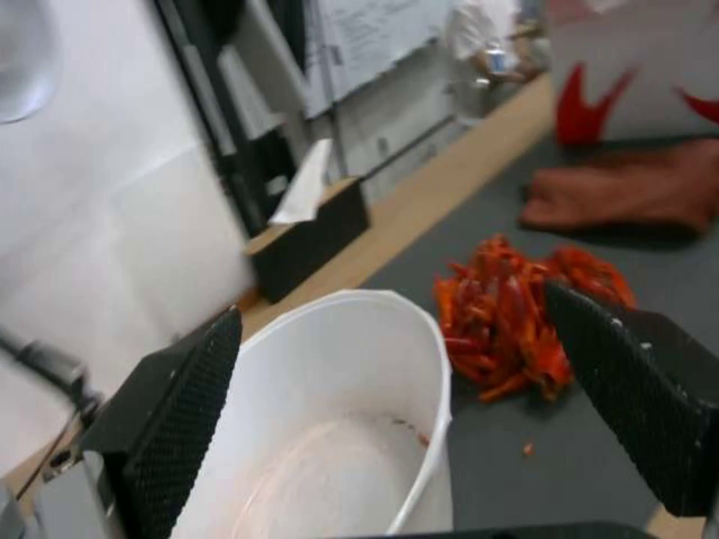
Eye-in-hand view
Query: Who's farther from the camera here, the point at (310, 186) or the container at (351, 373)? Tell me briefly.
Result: the point at (310, 186)
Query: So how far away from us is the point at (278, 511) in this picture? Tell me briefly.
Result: Around 11.7 inches.
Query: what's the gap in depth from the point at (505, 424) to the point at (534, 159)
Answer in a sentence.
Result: Depth difference is 13.5 inches.
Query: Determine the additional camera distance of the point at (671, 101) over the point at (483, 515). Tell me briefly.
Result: by 9.2 inches
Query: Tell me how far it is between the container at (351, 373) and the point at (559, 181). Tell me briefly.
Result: Best guess: 13.0 inches.
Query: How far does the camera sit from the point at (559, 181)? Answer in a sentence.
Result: The point at (559, 181) sits about 18.2 inches away.
